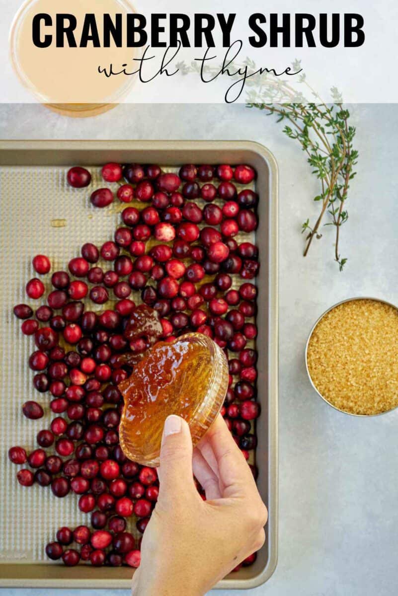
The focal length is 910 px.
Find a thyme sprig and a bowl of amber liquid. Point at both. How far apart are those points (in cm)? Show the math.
Thyme sprig: at (313, 140), depth ≈ 65.5 cm
Bowl of amber liquid: at (172, 393), depth ≈ 53.5 cm
Difference in the image plane ≈ 19.6 cm
Depth difference = 65.5 − 53.5 = 12.0 cm
Total distance = √(difference in the image plane² + depth difference²) = √(19.6² + 12.0²) = 23.0 cm
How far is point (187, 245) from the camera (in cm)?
63.6
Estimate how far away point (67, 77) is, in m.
0.643
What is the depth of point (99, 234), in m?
0.643
